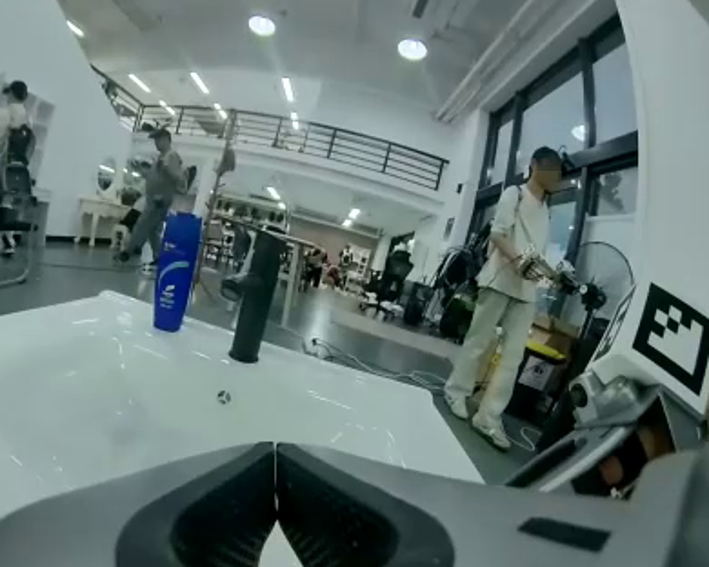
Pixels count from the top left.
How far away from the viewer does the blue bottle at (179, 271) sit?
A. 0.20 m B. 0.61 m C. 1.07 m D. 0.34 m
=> D
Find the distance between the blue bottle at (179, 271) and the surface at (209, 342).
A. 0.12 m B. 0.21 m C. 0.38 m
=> A
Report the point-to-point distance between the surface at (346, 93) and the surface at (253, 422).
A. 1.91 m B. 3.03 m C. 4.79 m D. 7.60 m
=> D
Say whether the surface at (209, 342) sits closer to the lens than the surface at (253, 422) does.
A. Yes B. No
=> B
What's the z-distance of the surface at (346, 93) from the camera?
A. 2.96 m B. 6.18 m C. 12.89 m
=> B
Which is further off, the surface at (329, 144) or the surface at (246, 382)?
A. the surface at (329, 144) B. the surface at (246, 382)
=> A
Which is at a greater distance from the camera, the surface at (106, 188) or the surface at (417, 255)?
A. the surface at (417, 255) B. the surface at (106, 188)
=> A
